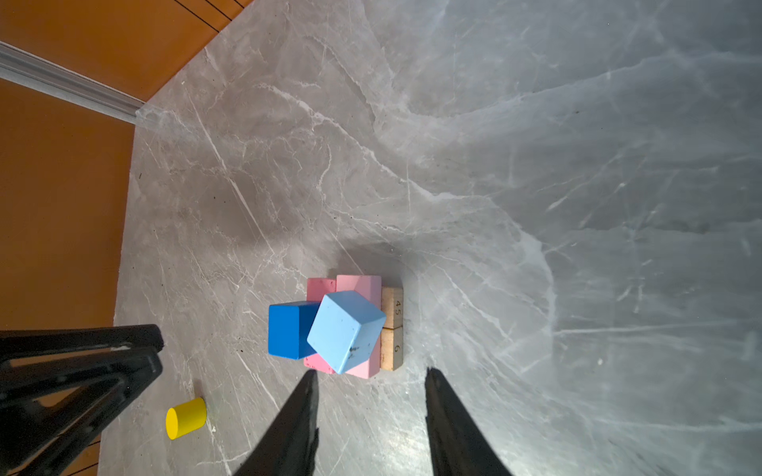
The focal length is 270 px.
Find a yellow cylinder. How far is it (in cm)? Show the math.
Pixel: (185, 417)
Edges: (180, 404), (191, 431)
Apparent size = √((191 − 180)² + (431 − 404)²) = 29 px
Actual size ≈ 3.2 cm
Depth = focal length × actual size / apparent size = 270 × 3.2 / 29 = 29.8 cm
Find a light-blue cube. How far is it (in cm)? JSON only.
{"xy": [344, 330], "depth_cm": 14.4}
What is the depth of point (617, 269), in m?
0.131
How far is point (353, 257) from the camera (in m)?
0.220
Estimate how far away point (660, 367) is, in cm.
11.9
